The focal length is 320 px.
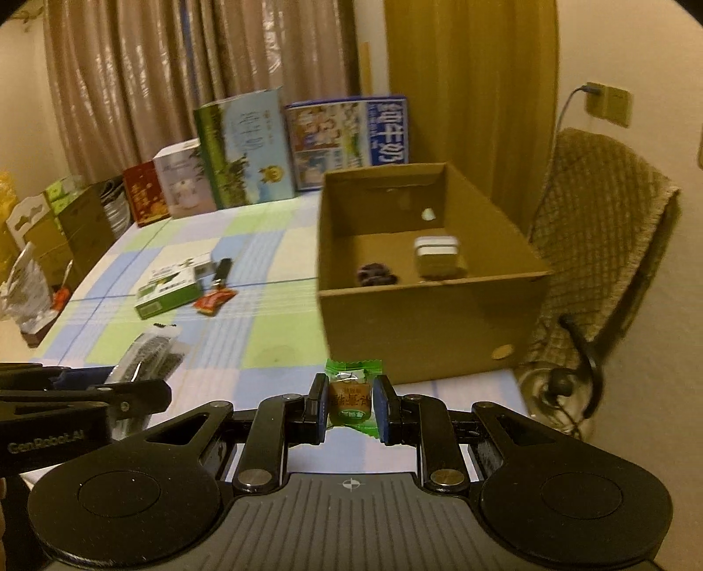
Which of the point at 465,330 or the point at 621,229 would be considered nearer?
the point at 465,330

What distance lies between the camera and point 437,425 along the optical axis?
0.079 m

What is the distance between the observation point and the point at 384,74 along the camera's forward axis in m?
0.718

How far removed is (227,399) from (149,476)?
0.321 m

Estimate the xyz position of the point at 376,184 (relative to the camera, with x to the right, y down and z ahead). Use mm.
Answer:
(46, -201, 528)

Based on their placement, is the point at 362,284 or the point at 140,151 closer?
the point at 362,284

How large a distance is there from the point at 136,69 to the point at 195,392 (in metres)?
1.784

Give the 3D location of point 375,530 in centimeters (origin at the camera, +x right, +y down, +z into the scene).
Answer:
(0.4, 3.7, 4.5)

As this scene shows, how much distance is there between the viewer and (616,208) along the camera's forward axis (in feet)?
1.682

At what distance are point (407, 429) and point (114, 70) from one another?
2039mm

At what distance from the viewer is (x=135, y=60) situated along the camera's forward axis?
3.546 ft

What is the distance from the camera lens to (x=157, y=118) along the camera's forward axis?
1322mm

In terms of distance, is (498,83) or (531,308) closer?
(531,308)

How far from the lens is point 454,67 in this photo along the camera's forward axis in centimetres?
65.2

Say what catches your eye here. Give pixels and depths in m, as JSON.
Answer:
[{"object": "sachet", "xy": [147, 356], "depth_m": 0.167}, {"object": "cardboard box", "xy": [418, 334], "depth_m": 0.295}, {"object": "small green-wrapped candy", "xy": [352, 398], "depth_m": 0.134}, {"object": "white case", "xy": [440, 259], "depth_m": 0.445}]

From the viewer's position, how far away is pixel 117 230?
1.401 m

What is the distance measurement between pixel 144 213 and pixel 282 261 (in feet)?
1.650

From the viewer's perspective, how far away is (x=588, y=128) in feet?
1.954
